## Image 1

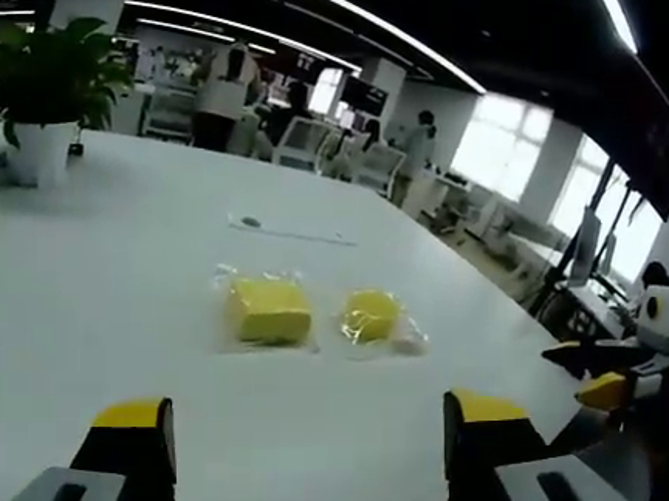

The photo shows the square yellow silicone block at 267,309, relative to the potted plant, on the right.
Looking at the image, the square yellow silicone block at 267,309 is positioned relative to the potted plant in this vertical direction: down.
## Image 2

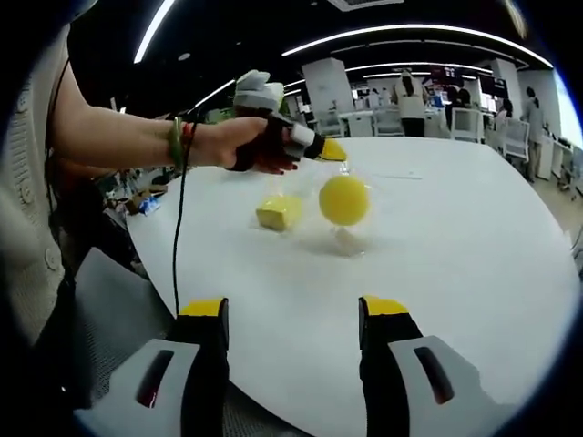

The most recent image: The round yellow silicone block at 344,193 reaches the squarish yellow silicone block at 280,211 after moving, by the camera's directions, 0.10 m left, 0.03 m down and 0.11 m forward.
